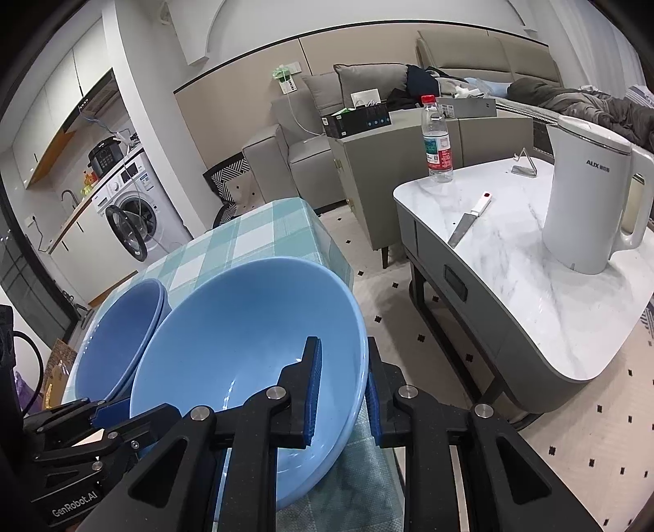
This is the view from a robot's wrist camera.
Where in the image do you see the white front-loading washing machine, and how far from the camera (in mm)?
column 131, row 213, 1136 mm
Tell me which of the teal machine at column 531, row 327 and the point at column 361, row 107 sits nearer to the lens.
This photo doesn't show any teal machine.
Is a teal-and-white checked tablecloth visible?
Yep.
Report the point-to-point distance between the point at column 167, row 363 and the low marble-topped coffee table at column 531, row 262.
Roughly 472 mm.
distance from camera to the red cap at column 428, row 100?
429 mm, roughly.
